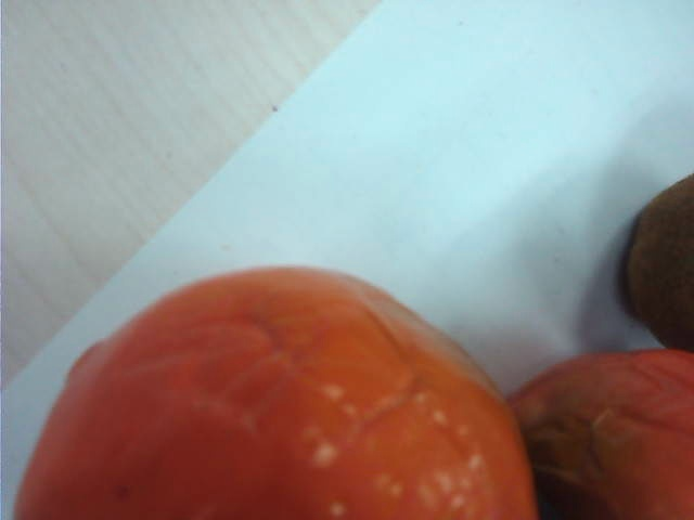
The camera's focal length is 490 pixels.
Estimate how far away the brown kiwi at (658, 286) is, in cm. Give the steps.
True size: about 4.2 cm
Edges: (658, 195), (658, 340)
Apparent size = 340 - 195 = 145 px
Distance = focal length * true size / apparent size = 490 * 4.2 / 145 = 14.2 cm
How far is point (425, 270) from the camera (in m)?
0.134
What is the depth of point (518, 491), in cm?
8.4
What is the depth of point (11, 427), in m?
0.104
